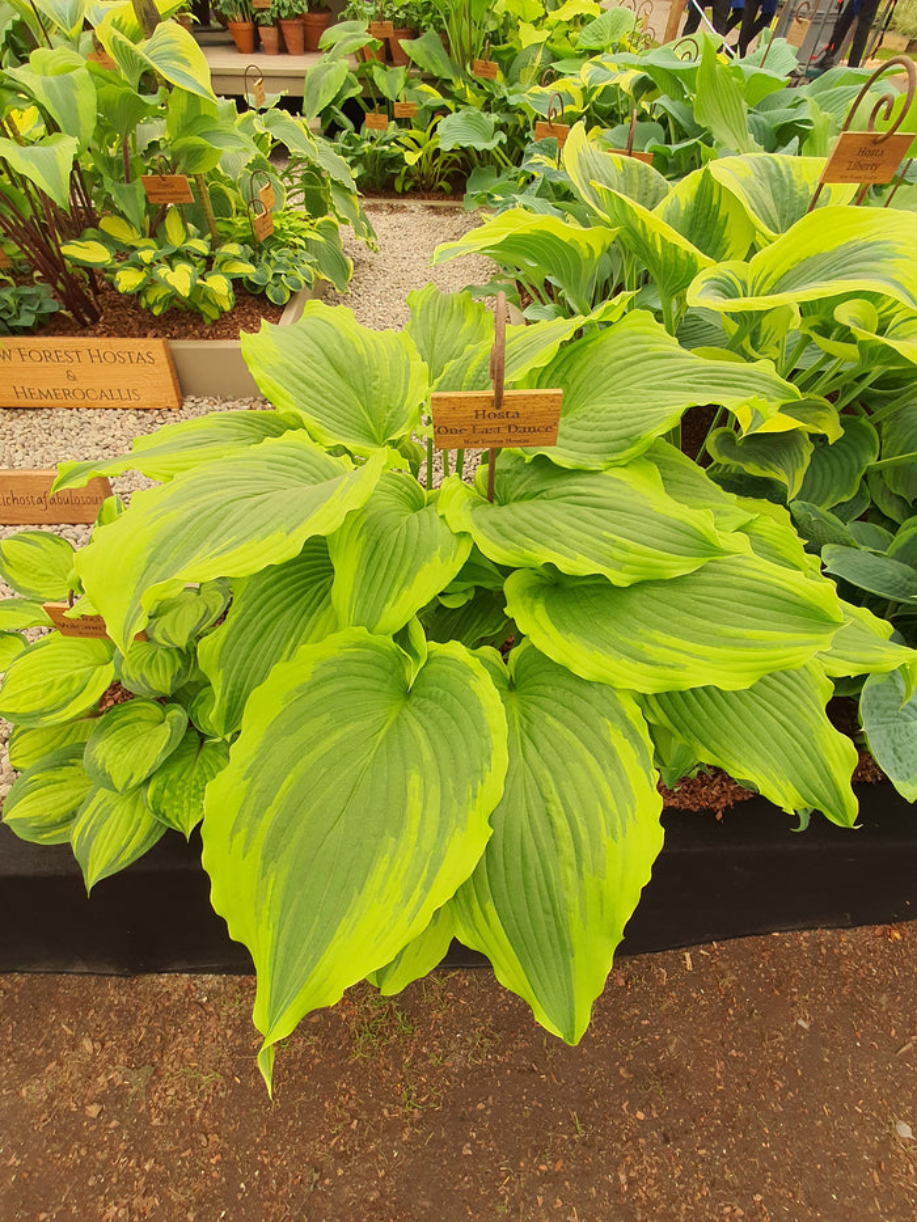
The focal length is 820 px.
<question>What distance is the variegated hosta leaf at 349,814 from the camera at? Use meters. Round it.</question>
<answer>0.55 meters.</answer>
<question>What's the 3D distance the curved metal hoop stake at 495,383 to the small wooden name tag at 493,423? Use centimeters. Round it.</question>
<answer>3 centimeters.</answer>
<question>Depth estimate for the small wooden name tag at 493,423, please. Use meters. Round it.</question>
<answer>0.58 meters.</answer>
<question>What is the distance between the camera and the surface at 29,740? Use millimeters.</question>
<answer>786 millimeters.</answer>
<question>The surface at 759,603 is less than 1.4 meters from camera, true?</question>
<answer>Yes.</answer>
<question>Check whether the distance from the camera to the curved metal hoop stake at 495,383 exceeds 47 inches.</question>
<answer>No.</answer>
